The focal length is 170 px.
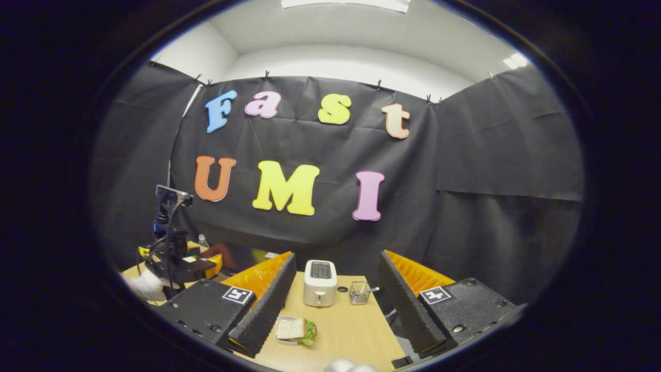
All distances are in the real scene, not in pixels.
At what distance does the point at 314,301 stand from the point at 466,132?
119.4 cm

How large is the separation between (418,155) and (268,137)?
2.975ft

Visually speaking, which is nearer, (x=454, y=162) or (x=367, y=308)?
(x=367, y=308)

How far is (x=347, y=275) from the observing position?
2.864 ft

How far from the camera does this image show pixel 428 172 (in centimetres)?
89.5

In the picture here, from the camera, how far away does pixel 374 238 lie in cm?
88.5

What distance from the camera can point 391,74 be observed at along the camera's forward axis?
93.4cm

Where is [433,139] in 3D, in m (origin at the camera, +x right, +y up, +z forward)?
(0.664, 0.371, 0.900)

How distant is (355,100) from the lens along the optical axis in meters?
0.902

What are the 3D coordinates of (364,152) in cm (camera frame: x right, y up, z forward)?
(17.9, 23.4, 88.9)

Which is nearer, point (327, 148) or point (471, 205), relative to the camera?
point (471, 205)

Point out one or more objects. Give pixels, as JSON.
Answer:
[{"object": "sandwich", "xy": [295, 329]}]

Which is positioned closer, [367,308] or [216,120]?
[367,308]

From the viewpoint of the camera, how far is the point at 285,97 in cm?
87.1

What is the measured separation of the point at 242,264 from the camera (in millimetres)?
489

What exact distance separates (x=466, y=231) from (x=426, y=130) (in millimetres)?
749

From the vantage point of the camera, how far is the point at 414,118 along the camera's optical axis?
0.910 m

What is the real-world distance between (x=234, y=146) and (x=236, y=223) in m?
0.523
